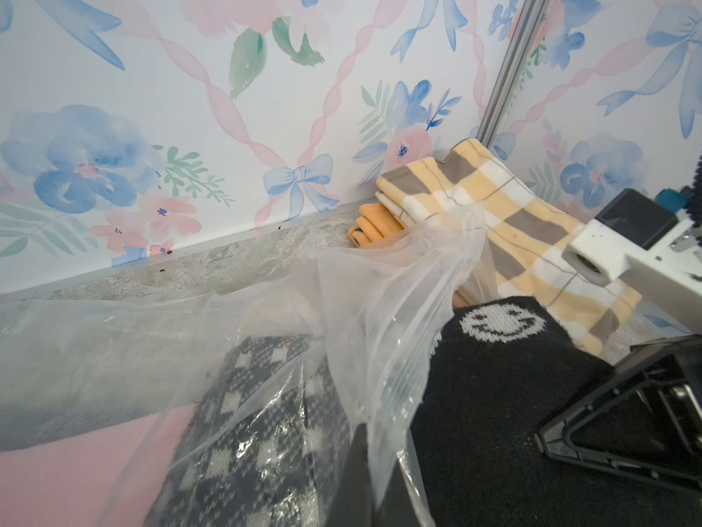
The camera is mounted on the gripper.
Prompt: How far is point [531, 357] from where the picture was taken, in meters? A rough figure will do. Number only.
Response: 0.20

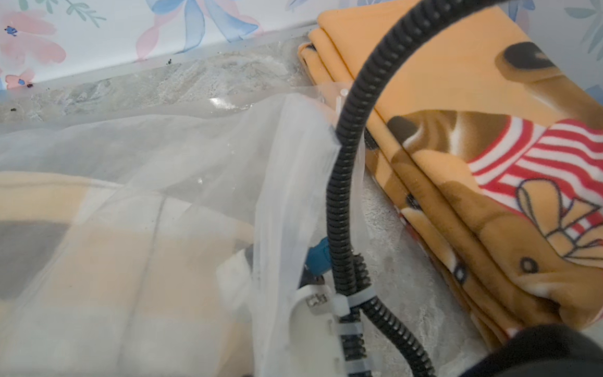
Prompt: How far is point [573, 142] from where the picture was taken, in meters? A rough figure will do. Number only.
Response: 0.43

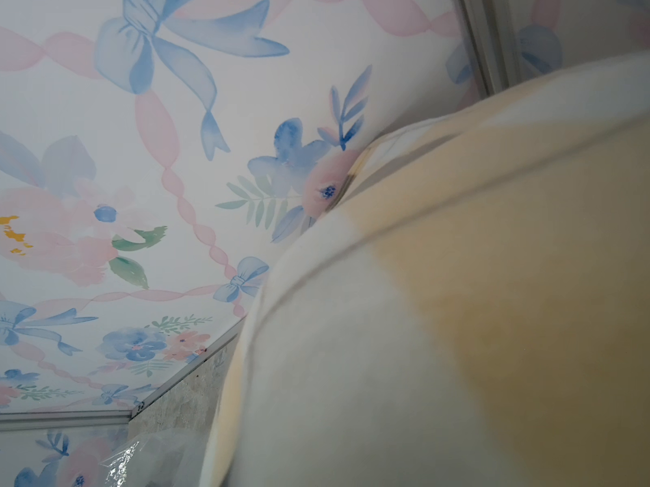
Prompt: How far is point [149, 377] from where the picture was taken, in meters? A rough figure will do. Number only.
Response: 0.71

